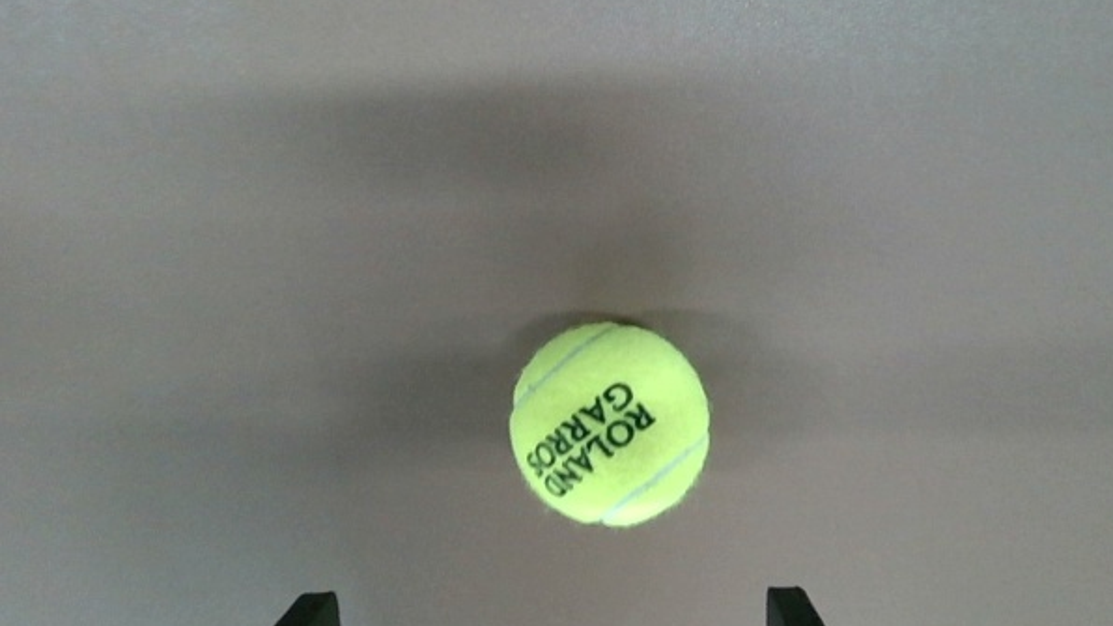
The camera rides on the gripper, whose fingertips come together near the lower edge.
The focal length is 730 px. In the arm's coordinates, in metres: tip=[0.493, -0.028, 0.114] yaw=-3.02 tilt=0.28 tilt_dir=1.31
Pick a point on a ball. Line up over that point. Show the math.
Ball: pixel (609, 423)
Going straight down, the gripper lands at: (586, 457)
Offset right in the image ~ 0.007 m
Offset up in the image ~ 0.010 m
Image right, in the arm's axes = (cos(yaw), sin(yaw)) = (cos(-3.02), sin(-3.02)) = (-0.993, -0.121)
Image up, in the arm's axes = (-sin(yaw), cos(yaw)) = (0.121, -0.993)
Move = offset right * image right + offset up * image up = 0.007 * (-0.993, -0.121) + 0.010 * (0.121, -0.993) = (-0.006, -0.011) m
New position = tip + move = (0.493, -0.028) + (-0.006, -0.011) = (0.487, -0.039) m
Length of the move = sqrt((-0.006)**2 + (-0.011)**2) = 0.013 m
Lined up to begin with (within 0.02 m)? 0.013 < 0.02, so yes
